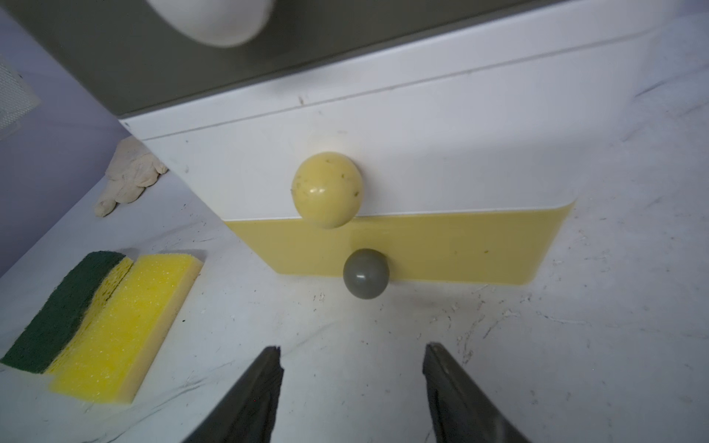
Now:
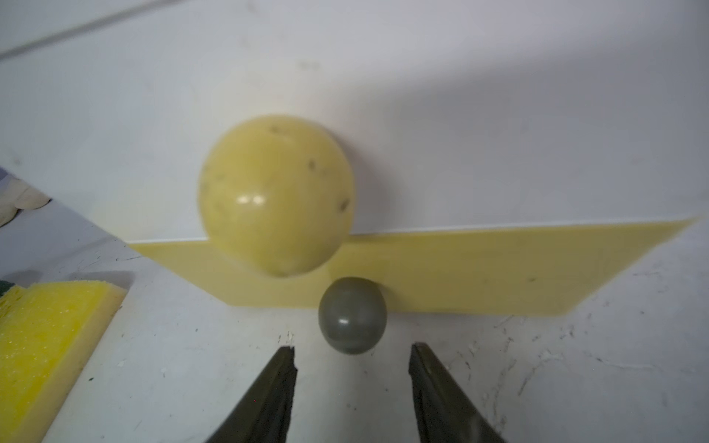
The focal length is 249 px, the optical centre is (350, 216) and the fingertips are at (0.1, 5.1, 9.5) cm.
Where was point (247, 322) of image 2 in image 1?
[291, 286]
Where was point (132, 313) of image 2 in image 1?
[208, 278]
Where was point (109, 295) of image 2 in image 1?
[193, 264]
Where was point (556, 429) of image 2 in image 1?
[507, 360]
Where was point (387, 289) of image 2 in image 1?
[390, 259]
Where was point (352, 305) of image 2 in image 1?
[365, 266]
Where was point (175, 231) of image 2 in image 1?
[257, 213]
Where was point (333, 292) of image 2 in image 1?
[353, 258]
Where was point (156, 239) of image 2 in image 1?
[243, 219]
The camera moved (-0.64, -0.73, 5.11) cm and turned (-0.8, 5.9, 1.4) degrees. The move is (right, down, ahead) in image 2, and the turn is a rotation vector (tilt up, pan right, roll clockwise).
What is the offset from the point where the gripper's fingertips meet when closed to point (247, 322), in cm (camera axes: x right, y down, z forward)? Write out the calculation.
Same point in image 1: (291, 286)
Lens distortion: small
With the camera's turn undone = (291, 286) rotated by (0.8, -5.9, -1.4) degrees = (265, 286)
Disparity in y = 286 - 322 = -36 px
Pixels from centre = 286 - 216 = 70 px
Depth = (focal length * move down - pixels from centre * move ahead) / disparity = (249 * (-0.73) - 70 * 5.11) / (-36) = (-181.77 - 357.7) / (-36) = -539.47 / (-36) = 15.0 cm
Right of the camera ~ -6.2 cm
Down from the camera ~ 6.0 cm
From the fingertips = (right, down, depth) - fingertips = (-6.2, 6.0, 15.0) - (0.1, 5.1, 9.5) = (-6.3, 0.9, 5.5) cm
Between the fingers? no
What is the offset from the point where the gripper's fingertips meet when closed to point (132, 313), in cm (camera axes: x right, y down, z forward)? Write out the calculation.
Same point in image 1: (208, 278)
Lens distortion: small
With the camera's turn undone = (208, 278) rotated by (0.8, -5.9, -1.4) degrees = (174, 282)
Disparity in x = 174 - 132 = 42 px
Pixels from centre = 174 - 350 = -176 px
Depth = (focal length * move right - pixels from centre * move ahead) / disparity = (249 * (-0.64) - (-176) * 5.11) / 42 = (-159.36 - (-899.36)) / 42 = 740 / 42 = 17.6 cm
Right of the camera ~ -15.4 cm
Down from the camera ~ 6.5 cm
From the fingertips = (right, down, depth) - fingertips = (-15.4, 6.5, 17.6) - (0.1, 5.1, 9.5) = (-15.5, 1.4, 8.1) cm
Between the fingers? no
